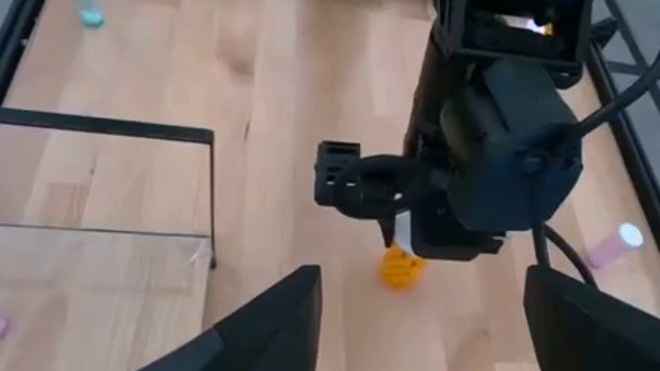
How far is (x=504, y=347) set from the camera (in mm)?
451

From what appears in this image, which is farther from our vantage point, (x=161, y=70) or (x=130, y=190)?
(x=161, y=70)

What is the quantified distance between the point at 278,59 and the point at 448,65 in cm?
36.7

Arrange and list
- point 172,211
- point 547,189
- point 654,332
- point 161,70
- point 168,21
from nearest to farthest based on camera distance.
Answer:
point 654,332, point 547,189, point 172,211, point 161,70, point 168,21

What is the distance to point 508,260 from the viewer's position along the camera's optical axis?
1.657 feet

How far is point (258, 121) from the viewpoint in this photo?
549 millimetres

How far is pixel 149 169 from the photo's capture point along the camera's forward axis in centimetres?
49.4

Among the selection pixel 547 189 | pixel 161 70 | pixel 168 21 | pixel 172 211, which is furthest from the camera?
pixel 168 21

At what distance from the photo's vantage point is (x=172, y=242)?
1.341 ft

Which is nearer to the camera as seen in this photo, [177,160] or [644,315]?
[644,315]

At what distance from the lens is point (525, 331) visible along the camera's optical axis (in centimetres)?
46.4

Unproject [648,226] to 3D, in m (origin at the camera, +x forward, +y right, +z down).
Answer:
(0.561, 0.387, 0.050)

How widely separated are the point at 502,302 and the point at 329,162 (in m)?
0.248

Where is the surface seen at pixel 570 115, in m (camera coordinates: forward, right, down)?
(0.219, 0.111, -0.032)

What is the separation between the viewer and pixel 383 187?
347 mm

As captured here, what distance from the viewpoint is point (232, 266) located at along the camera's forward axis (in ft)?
1.488

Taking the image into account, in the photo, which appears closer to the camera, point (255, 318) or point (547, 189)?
point (255, 318)

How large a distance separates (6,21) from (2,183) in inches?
8.11

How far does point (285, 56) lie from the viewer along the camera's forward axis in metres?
0.610

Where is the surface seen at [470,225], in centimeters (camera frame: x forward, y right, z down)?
(25.1, 7.4, 2.1)

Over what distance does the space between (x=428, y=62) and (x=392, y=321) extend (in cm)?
25.3

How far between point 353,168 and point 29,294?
25.2 cm

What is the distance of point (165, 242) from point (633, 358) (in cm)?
38.6
